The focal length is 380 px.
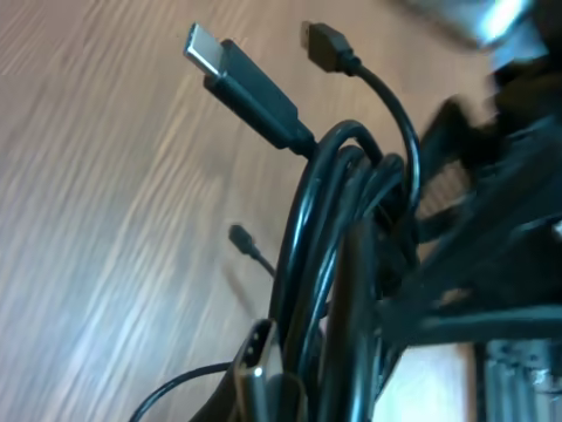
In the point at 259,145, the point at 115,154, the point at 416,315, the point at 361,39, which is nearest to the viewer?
the point at 416,315

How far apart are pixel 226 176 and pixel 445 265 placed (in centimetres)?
30.3

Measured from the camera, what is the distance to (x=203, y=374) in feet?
1.024

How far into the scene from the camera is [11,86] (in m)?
0.362

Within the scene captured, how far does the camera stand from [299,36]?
49.6 centimetres

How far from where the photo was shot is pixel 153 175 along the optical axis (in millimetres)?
367

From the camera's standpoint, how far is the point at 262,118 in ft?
0.437

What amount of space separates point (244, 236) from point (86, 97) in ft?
0.682

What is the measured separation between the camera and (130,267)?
1.078 ft

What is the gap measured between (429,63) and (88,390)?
1.870 ft

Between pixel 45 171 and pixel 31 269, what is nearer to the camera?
pixel 31 269

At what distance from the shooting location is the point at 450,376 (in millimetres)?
372

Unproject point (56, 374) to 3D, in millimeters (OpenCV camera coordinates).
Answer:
(-167, 122, 285)

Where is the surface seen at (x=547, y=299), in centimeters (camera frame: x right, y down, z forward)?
(7.8, 2.6, 10.9)

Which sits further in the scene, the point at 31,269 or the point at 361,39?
the point at 361,39

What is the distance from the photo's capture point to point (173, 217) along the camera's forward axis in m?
0.357

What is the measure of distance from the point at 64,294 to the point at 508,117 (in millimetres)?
324

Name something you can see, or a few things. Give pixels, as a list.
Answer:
- silver-tipped plug [208,53]
